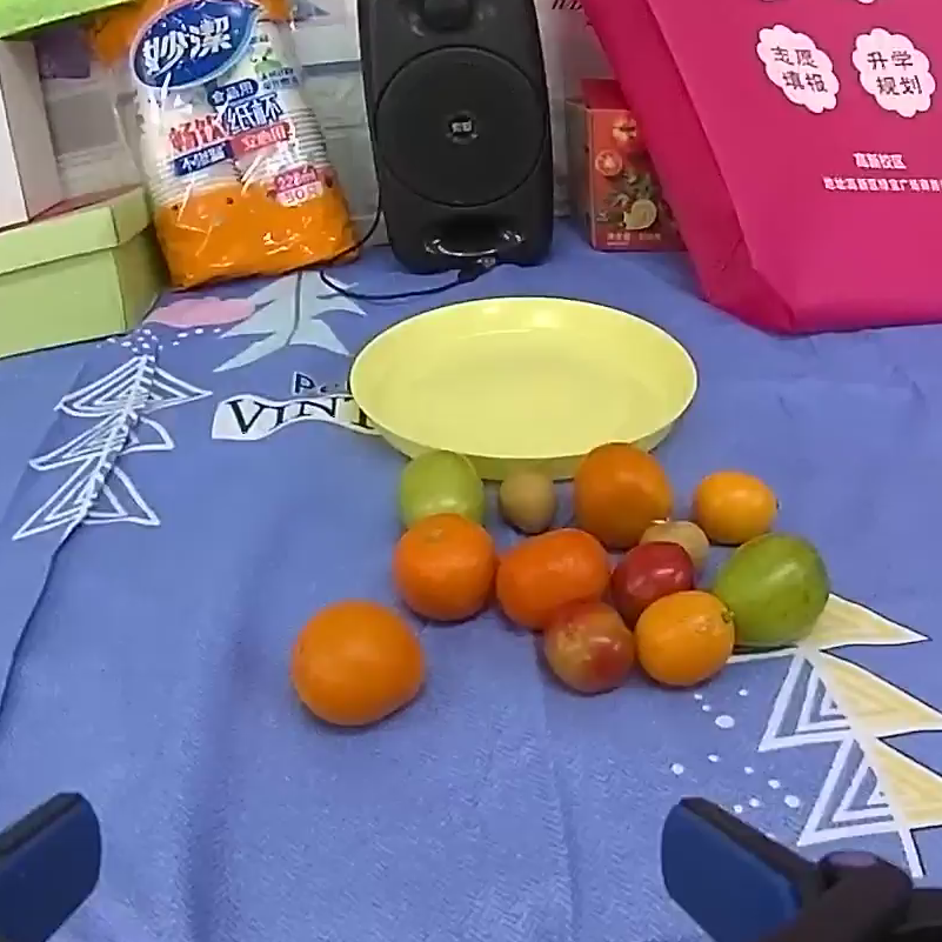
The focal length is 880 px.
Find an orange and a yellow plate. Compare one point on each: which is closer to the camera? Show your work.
Orange: pixel (354, 652), depth ~ 28.2 cm
Yellow plate: pixel (498, 381), depth ~ 47.1 cm
Depths: 28.2 < 47.1
Closer to the camera: orange
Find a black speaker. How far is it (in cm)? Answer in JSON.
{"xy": [446, 31], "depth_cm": 50.8}
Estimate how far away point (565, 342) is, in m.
0.50
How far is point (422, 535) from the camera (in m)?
0.33
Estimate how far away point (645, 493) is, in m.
0.34
